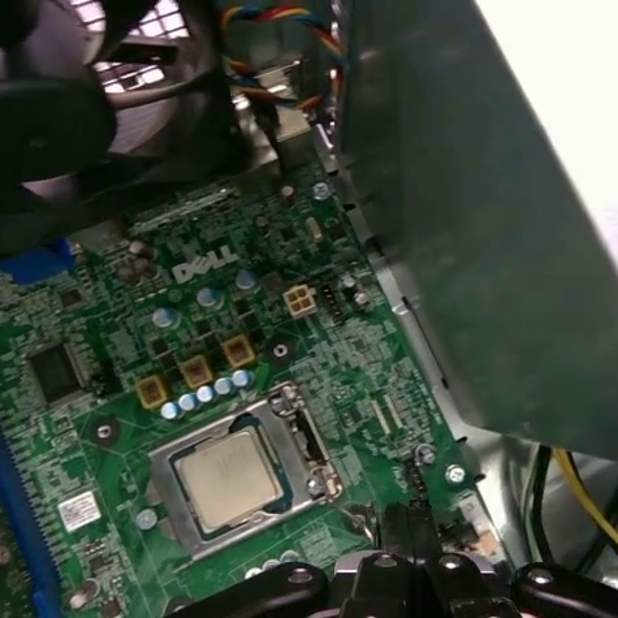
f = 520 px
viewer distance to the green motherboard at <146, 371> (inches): 8
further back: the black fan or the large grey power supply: black fan
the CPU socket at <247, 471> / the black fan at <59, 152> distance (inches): 5
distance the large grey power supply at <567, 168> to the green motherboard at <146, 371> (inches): 7
